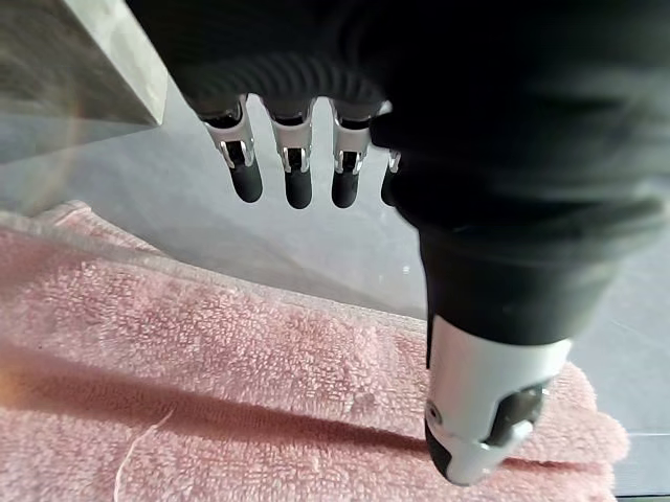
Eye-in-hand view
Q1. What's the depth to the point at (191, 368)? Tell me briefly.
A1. Relative to the camera, the point at (191, 368) sits at a depth of 16.2cm.

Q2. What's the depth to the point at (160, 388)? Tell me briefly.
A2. Relative to the camera, the point at (160, 388) sits at a depth of 15.7cm.

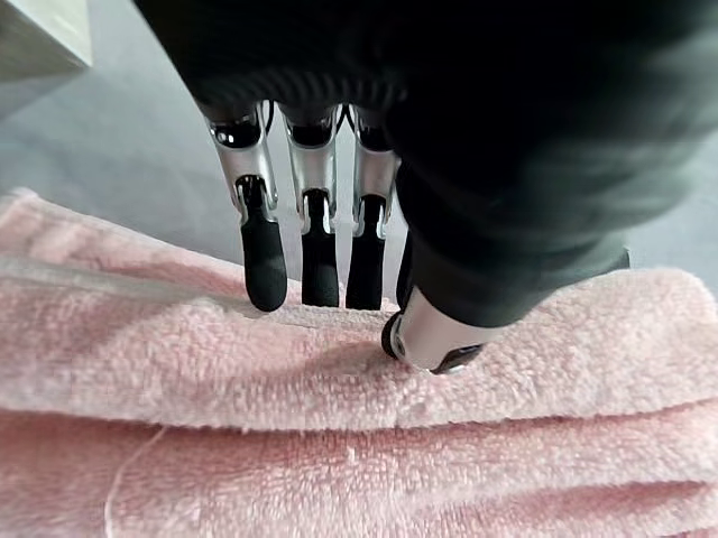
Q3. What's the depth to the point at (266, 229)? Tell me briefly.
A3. Relative to the camera, the point at (266, 229) sits at a depth of 14.5cm.

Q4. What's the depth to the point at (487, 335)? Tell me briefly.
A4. Relative to the camera, the point at (487, 335) sits at a depth of 8.4cm.

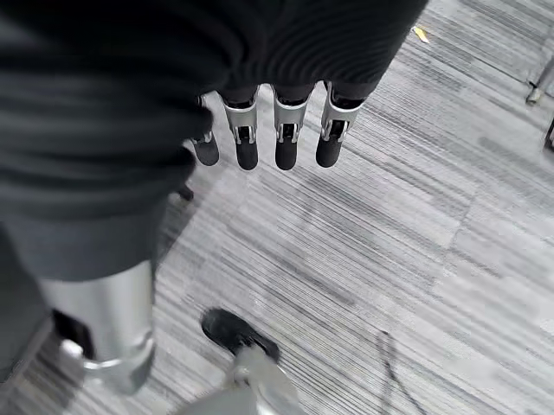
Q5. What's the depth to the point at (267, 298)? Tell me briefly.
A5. Relative to the camera, the point at (267, 298) sits at a depth of 59.9cm.

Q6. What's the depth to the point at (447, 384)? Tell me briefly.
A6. Relative to the camera, the point at (447, 384) sits at a depth of 57.9cm.

